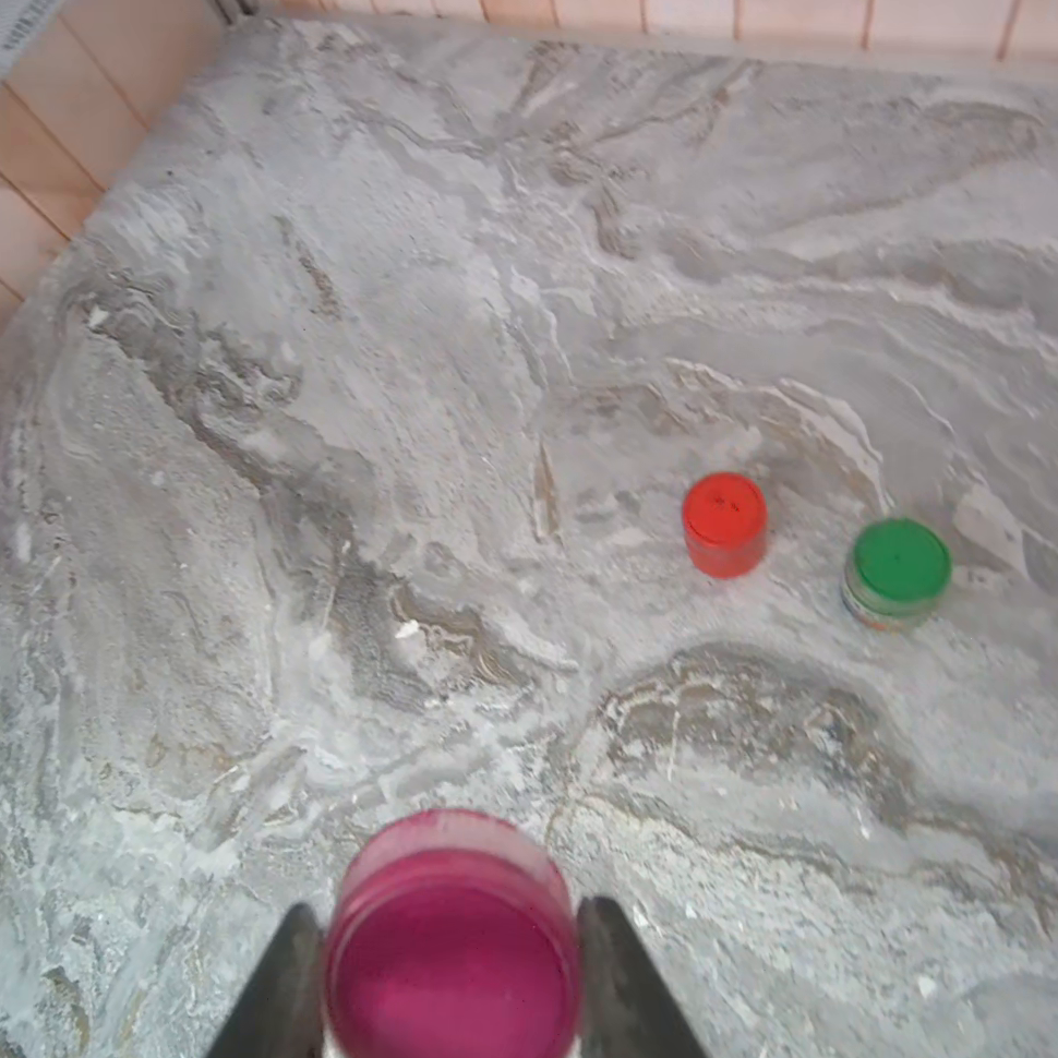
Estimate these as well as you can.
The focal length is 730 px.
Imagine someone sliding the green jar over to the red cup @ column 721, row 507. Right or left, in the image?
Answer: left
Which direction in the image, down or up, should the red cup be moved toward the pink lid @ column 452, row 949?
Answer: down
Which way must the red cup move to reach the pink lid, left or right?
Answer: left
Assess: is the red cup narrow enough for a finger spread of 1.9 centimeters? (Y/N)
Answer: N
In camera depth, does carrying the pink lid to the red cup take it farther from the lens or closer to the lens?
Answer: farther
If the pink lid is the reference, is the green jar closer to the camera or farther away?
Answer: farther
